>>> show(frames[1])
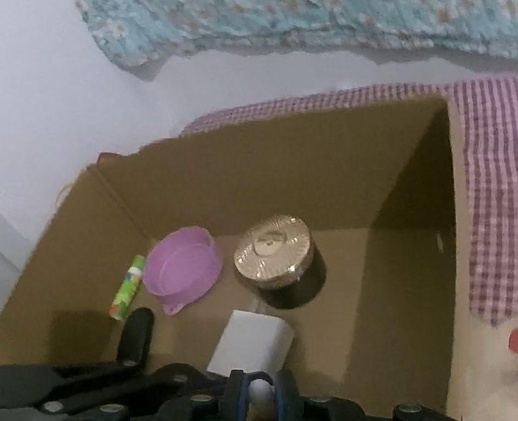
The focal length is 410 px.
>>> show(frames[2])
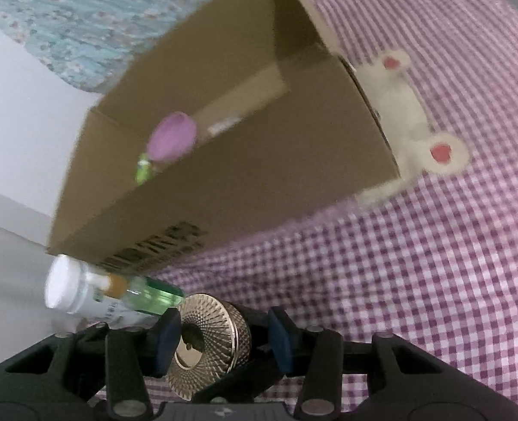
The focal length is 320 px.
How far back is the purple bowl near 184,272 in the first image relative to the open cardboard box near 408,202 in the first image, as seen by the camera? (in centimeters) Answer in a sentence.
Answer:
The camera's distance to the purple bowl near 184,272 in the first image is greater than its distance to the open cardboard box near 408,202 in the first image by 6.9 centimeters.
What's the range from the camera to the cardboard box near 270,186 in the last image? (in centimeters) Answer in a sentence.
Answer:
Looking through the camera, the cardboard box near 270,186 in the last image is about 20.6 centimeters away.
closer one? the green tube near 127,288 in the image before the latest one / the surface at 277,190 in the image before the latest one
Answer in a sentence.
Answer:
Checking the green tube near 127,288 in the image before the latest one against the surface at 277,190 in the image before the latest one, the one with less depth is the surface at 277,190 in the image before the latest one.
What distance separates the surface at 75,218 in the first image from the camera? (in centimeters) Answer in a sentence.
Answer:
The z-distance from the camera to the surface at 75,218 in the first image is 32.7 centimeters.
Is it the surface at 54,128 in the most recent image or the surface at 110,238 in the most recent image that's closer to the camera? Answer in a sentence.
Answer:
In the comparison between the surface at 54,128 in the most recent image and the surface at 110,238 in the most recent image, the closer to the camera is the surface at 110,238 in the most recent image.
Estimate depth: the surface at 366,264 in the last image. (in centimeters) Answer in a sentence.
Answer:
Measured from the camera, the surface at 366,264 in the last image is 19.8 centimeters away.
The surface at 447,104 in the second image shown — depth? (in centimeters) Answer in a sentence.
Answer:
In camera coordinates, the surface at 447,104 in the second image shown has a depth of 20.5 centimeters.
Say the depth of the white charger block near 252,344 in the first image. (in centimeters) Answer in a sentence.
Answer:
The estimated depth of the white charger block near 252,344 in the first image from the camera is 24.6 centimeters.
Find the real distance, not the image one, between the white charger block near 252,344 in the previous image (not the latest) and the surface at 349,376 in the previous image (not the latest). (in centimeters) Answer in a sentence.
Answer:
The real-world distance between the white charger block near 252,344 in the previous image (not the latest) and the surface at 349,376 in the previous image (not the latest) is approximately 6.4 centimeters.
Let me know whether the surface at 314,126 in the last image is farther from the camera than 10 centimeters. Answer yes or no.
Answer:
Yes
